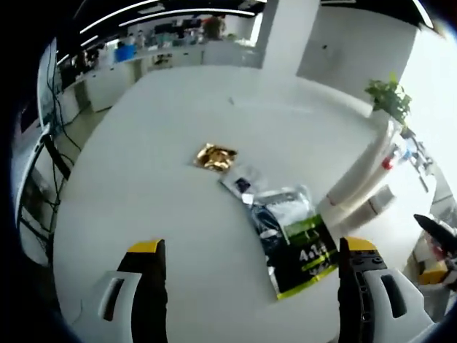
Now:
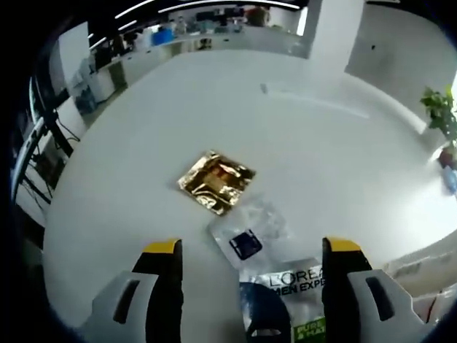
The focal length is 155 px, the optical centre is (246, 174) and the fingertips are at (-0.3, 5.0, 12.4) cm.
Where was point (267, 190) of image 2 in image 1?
[247, 159]
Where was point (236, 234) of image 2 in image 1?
[236, 180]
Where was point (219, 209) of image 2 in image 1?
[222, 170]
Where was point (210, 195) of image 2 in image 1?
[215, 165]
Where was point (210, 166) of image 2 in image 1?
[210, 150]
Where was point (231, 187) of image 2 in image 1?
[226, 159]
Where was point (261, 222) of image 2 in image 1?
[247, 174]
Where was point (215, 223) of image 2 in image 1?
[222, 177]
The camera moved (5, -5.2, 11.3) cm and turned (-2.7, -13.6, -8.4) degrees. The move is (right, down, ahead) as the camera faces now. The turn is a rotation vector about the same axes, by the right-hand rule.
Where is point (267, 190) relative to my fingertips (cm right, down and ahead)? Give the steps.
Same point in image 1: (247, 159)
Lens distortion: small
Corrected for the turn = (247, 159) rotated by (2.7, 13.6, 8.4) degrees = (287, 154)
Shift in y = 154 − 190 = -36 px
Pixels from centre = 154 − 174 = -20 px
Depth = (focal length × move down − pixels from centre × move ahead) ÷ shift = (155 × (-5.2) − (-20) × 11.3) ÷ (-36) = (-806 − (-226)) ÷ (-36) = -580 ÷ (-36) = 16.1 cm
Right of the camera = (x − centre x) × depth ÷ focal length = (267 − 246) × 16.1 ÷ 155 = 2.2 cm
Down from the camera = (y − centre y) × depth ÷ focal length = (190 − 174) × 16.1 ÷ 155 = 1.7 cm
Offset = (right, down, depth) − fingertips = (2.2, 1.7, 16.1) − (-0.3, 5.0, 12.4) = (2.5, -3.3, 3.7) cm
Would the fingertips close on that exact spot? no
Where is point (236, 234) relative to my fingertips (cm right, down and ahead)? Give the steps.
Same point in image 1: (236, 180)
Lens distortion: small
Corrected for the turn = (236, 180) rotated by (2.7, 13.6, 8.4) degrees = (273, 174)
Shift in y = 174 − 234 = -60 px
Pixels from centre = 174 − 174 = 0 px
Depth = (focal length × move down − pixels from centre × move ahead) ÷ shift = (155 × (-5.2) − 0 × 11.3) ÷ (-60) = (-806 − 0) ÷ (-60) = -806 ÷ (-60) = 13.4 cm
Right of the camera ≈ -0.9 cm
Down from the camera ≈ 5.5 cm
Offset = (right, down, depth) − fingertips = (-0.9, 5.5, 13.4) − (-0.3, 5.0, 12.4) = (-0.6, 0.5, 1.0) cm
Would the fingertips close on that exact spot? maybe
